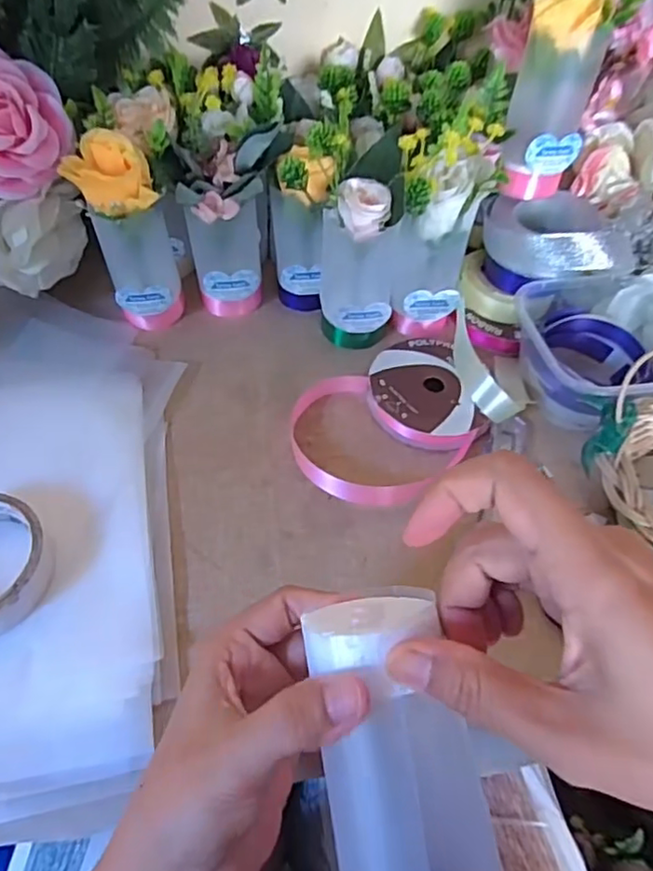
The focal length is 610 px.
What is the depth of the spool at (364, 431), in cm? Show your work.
Edges: (297, 466), (460, 384)
True size ≈ 13.3 cm
Apparent size = √((460 - 297)² + (466 - 384)²) = 182 px
Distance = focal length · true size / apparent size = 610 · 13.3 / 182 = 44.6 cm
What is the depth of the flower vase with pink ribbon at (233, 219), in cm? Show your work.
Edges: (227, 132), (207, 311)
True size ≈ 14.4 cm
Apparent size = √((227 - 207)² + (311 - 132)²) = 180 px
Distance = focal length · true size / apparent size = 610 · 14.4 / 180 = 48.8 cm
